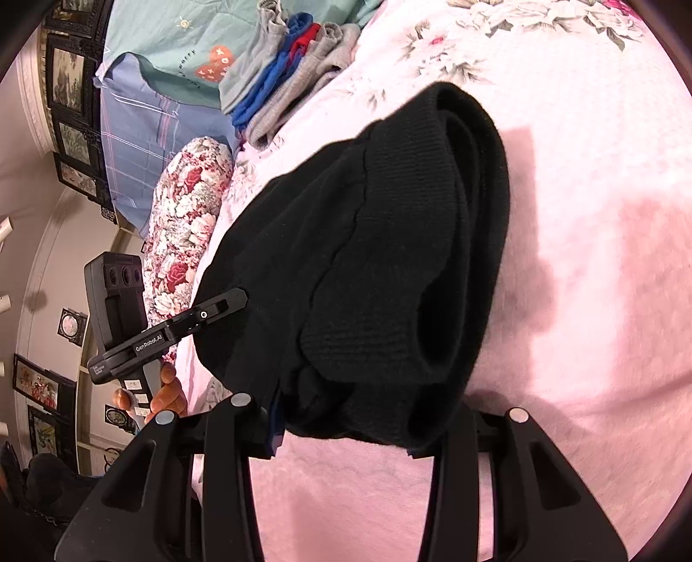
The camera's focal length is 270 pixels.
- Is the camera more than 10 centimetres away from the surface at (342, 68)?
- Yes
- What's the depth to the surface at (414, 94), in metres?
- Roughly 0.187 metres
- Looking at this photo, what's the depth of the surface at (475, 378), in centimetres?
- Roughly 9.3 centimetres
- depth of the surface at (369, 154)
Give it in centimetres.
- Roughly 9.9 centimetres
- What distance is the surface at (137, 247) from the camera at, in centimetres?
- Roughly 197.8 centimetres
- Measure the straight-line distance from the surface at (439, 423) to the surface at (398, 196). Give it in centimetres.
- Roughly 7.6 centimetres
